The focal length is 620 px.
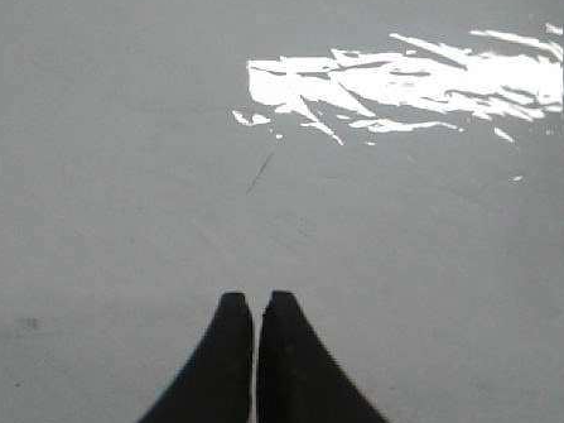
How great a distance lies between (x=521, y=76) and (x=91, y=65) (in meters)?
0.159

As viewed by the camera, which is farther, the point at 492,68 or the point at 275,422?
the point at 492,68

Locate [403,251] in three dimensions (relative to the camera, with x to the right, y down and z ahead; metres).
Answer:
(0.040, 0.013, 0.209)

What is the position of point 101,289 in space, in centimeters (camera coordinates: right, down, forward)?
(-5.6, 2.4, 19.4)

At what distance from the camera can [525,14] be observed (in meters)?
0.244

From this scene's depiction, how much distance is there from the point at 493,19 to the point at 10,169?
0.186 metres

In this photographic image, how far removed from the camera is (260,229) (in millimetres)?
206

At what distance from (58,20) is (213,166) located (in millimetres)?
80

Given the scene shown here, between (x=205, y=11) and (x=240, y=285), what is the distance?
10.3 centimetres

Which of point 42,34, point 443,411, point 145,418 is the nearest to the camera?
point 145,418

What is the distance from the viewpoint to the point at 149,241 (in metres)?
0.200

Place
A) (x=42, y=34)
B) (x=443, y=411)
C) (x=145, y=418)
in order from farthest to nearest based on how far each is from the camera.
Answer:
(x=42, y=34)
(x=443, y=411)
(x=145, y=418)

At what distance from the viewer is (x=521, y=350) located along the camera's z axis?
204mm

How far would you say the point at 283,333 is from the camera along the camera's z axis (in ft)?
0.318

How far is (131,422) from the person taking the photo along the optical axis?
18.4cm

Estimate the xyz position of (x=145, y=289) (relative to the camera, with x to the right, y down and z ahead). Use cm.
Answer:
(-4.3, 2.4, 19.5)

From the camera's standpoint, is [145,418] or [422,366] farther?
[422,366]

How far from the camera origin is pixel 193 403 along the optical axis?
78 mm

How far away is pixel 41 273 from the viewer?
193mm

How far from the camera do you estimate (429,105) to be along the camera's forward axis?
8.95 inches

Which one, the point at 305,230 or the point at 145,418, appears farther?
the point at 305,230

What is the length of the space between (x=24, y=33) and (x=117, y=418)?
0.135m
